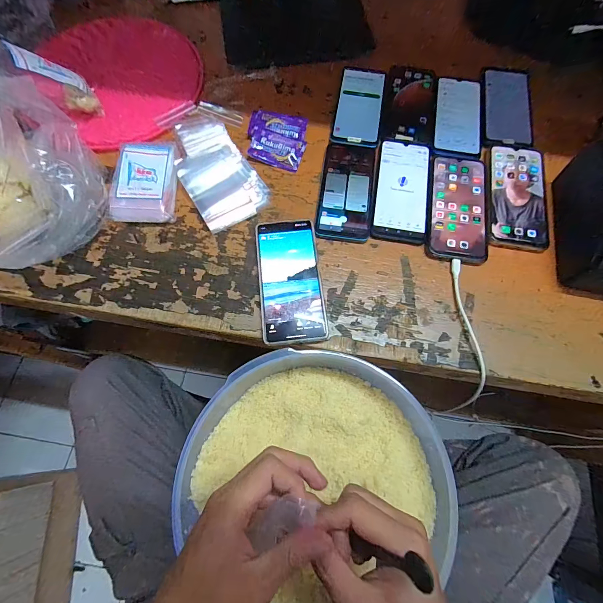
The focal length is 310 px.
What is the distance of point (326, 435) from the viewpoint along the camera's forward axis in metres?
0.374

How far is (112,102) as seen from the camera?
1.560 feet

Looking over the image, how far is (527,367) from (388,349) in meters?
0.168

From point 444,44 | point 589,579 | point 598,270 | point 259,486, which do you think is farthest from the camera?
point 589,579

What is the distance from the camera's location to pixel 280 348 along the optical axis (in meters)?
0.371

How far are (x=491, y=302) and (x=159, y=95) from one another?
58.2cm

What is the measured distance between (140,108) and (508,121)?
0.578 metres

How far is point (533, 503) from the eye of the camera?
0.425 meters

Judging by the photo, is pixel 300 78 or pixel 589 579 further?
pixel 589 579

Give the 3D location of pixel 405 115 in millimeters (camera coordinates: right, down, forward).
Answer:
(163, -292, 484)

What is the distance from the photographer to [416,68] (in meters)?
0.517

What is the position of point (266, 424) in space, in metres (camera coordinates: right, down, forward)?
(-0.044, 0.157, 0.394)

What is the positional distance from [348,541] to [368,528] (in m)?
0.029

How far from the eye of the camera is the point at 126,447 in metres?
0.437

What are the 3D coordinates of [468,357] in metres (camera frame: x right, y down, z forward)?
(0.201, 0.067, 0.372)

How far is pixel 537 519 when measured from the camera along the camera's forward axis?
1.368 ft

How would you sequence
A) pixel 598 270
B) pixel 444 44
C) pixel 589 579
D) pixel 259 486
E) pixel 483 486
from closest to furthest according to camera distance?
1. pixel 259 486
2. pixel 598 270
3. pixel 483 486
4. pixel 444 44
5. pixel 589 579

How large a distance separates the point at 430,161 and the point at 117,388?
0.579 meters

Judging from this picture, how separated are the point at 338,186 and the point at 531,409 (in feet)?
2.681

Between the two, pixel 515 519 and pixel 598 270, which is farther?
pixel 515 519

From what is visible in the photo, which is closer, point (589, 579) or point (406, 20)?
point (406, 20)

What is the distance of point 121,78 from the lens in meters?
0.489

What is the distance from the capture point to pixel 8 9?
19.10 inches
